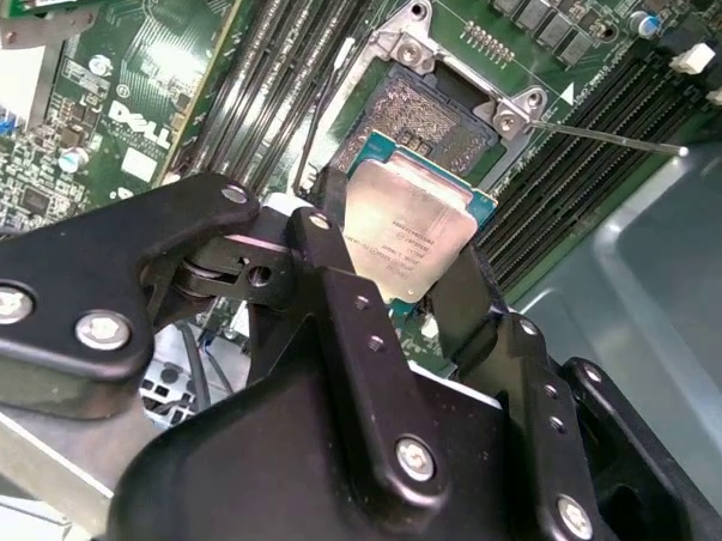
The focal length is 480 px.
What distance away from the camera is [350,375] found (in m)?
0.070

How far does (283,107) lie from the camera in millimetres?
187

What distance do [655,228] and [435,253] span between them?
0.103 meters

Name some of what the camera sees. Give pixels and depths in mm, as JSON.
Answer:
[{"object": "cpu", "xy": [406, 224], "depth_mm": 146}, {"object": "open socket", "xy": [442, 111], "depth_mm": 185}]

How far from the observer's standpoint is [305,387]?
72mm

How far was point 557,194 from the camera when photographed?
8.01 inches

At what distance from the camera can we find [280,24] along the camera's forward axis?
170 millimetres

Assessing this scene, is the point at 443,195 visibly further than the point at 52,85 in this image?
No

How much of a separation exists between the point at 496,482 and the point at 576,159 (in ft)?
0.516

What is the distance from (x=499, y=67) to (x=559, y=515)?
0.520ft

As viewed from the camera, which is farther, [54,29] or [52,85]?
[52,85]

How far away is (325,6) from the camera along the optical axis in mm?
166

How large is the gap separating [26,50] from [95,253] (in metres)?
0.154

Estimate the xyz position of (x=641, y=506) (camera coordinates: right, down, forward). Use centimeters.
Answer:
(5.2, 4.4, 8.8)

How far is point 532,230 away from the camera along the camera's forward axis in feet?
0.699

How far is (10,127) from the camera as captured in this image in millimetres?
197

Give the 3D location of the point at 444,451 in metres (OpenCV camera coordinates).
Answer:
(0.012, 0.025, 0.066)
